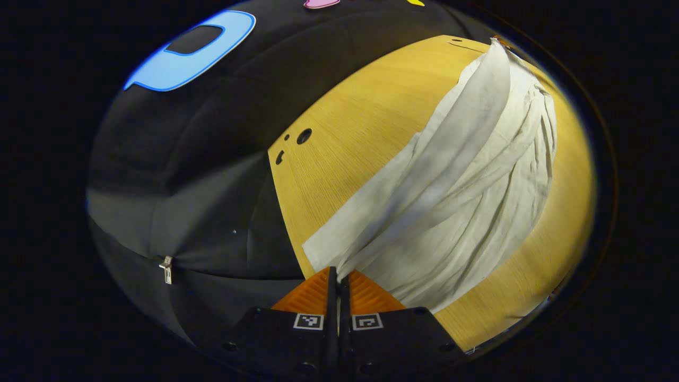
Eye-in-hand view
The direct distance between the wooden table at (x=350, y=132) and pixel (x=316, y=76) works out to 10.3 inches.
The photo places the wooden table at (x=350, y=132) at a depth of 12.0 inches.
The range from the camera to pixel (x=470, y=199) is 5.6 inches.
